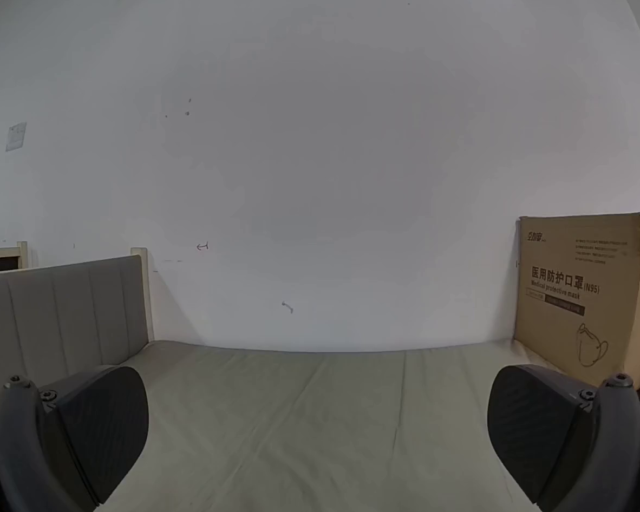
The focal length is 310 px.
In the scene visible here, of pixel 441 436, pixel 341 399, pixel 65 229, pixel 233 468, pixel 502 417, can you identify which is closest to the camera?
pixel 502 417

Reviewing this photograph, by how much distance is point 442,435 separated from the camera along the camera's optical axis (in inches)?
23.15

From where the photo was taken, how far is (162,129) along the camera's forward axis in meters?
1.104

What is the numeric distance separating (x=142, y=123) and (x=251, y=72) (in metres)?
0.534

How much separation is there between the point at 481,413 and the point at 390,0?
1.552 metres

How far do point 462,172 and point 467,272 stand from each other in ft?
1.275

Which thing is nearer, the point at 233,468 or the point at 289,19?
the point at 233,468

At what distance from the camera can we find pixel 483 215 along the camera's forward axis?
3.556 feet

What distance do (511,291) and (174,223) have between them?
1401 mm

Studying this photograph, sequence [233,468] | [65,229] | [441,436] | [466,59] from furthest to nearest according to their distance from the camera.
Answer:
[65,229]
[466,59]
[441,436]
[233,468]

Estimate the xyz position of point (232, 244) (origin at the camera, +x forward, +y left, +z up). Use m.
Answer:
(1.138, 0.333, 0.040)

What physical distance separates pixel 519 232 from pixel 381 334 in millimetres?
692

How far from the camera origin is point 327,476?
0.494m

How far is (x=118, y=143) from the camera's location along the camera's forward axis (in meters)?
1.116

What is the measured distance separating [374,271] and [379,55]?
0.861m

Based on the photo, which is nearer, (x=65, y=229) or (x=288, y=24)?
(x=288, y=24)

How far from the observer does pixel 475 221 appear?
1.088 m

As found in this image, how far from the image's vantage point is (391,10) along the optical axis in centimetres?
100.5

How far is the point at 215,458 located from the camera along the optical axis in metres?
0.525

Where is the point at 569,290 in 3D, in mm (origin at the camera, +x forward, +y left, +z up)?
(767, -790, -138)

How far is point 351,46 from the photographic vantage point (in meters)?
1.036

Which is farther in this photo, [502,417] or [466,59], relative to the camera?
[466,59]

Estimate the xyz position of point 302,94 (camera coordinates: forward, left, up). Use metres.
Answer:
(1.068, 0.066, 0.618)
